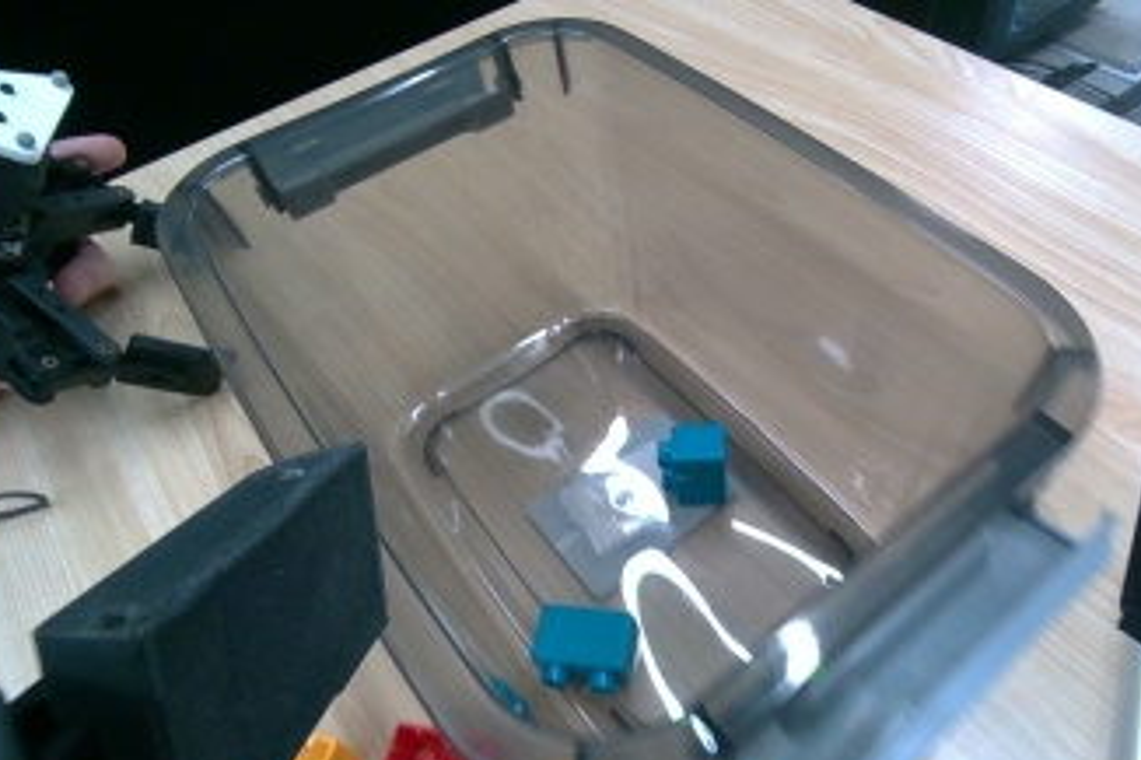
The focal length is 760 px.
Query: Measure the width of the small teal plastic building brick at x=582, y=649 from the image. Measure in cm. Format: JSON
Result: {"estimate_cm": 2.2}
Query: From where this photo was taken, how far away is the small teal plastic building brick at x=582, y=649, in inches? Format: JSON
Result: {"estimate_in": 9.7}
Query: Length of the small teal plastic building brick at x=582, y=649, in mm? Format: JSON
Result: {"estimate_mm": 34}
